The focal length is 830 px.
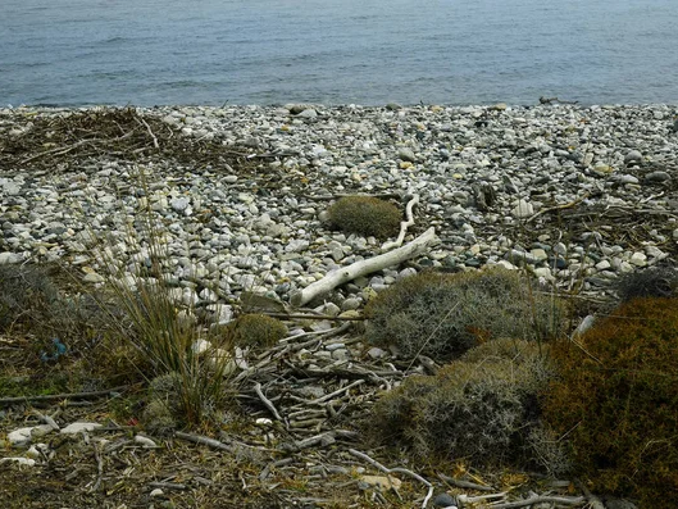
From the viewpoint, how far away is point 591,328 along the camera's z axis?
18.3 ft

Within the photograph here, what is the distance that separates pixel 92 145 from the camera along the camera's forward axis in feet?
39.6

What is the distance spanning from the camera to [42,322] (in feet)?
19.6

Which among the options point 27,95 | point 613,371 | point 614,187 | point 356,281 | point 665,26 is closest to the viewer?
point 613,371

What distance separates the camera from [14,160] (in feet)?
38.2

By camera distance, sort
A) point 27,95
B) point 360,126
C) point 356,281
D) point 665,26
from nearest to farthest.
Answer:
point 356,281 < point 360,126 < point 27,95 < point 665,26

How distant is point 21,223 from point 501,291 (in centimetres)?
566

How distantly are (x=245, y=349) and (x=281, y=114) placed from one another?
10064 millimetres

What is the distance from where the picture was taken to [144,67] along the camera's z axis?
26720 millimetres

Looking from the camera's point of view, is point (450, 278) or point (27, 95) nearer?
point (450, 278)

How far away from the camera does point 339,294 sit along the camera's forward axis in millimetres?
7789

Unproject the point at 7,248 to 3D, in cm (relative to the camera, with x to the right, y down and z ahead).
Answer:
(-348, -7, 866)

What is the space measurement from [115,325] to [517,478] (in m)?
2.72

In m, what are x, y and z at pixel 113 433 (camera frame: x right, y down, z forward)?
(-1.32, 1.05, 4.86)

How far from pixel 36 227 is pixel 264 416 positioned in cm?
512

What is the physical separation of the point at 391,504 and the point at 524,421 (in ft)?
3.21

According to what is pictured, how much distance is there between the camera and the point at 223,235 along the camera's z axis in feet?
30.0

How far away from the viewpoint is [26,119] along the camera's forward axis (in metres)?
14.2

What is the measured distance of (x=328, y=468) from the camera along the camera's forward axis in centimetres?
457

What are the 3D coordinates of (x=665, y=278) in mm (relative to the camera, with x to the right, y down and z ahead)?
(2649, 197, 6713)

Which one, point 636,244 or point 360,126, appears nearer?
point 636,244

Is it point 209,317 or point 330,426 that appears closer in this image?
point 330,426

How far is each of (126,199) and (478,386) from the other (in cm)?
660
